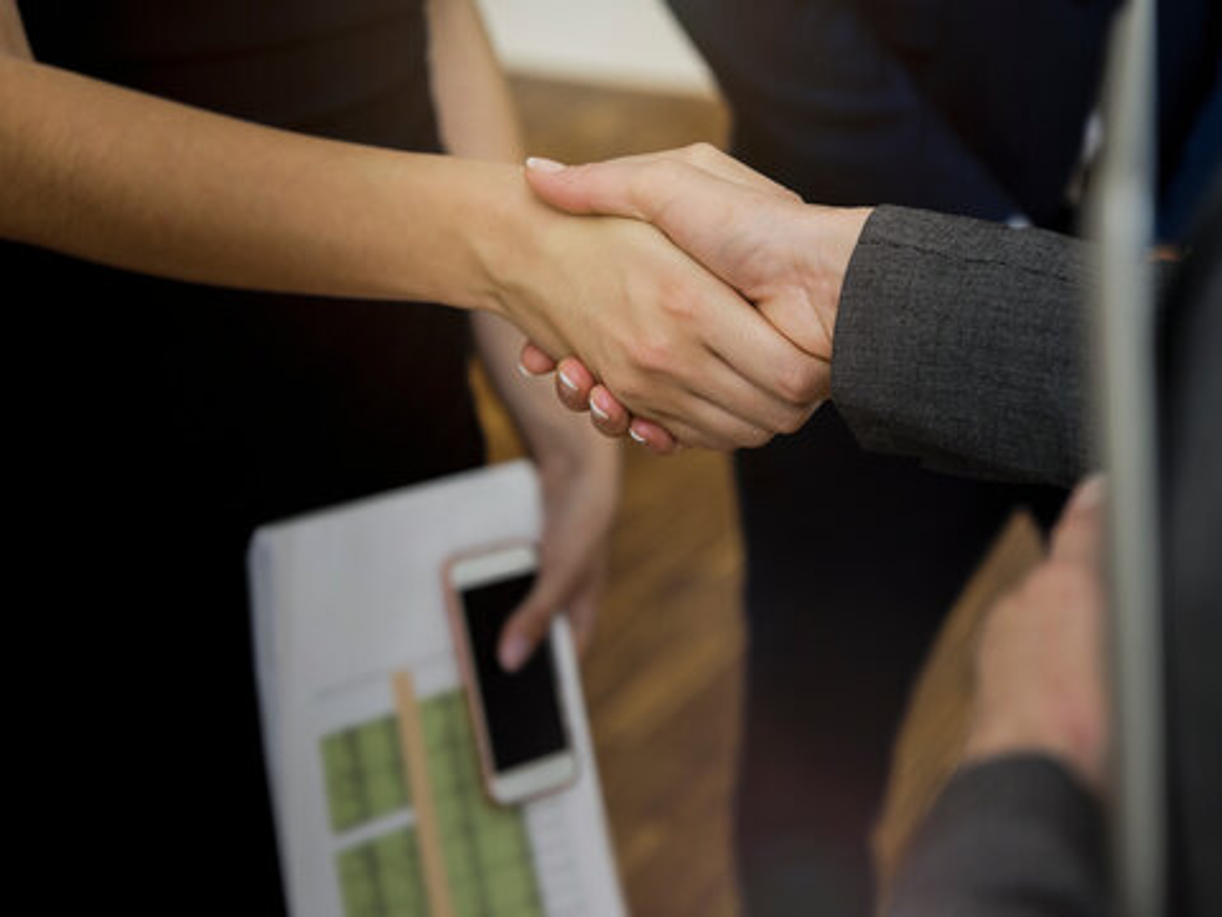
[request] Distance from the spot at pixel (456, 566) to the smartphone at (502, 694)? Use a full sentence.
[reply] The distance of the smartphone at (502, 694) from the spot at pixel (456, 566) is about 73 mm.
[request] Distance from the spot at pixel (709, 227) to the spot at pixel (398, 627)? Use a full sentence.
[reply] The distance of the spot at pixel (398, 627) from the spot at pixel (709, 227) is about 266 mm.
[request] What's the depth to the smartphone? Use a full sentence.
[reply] Seen from the camera, the smartphone lies at a depth of 758 mm.
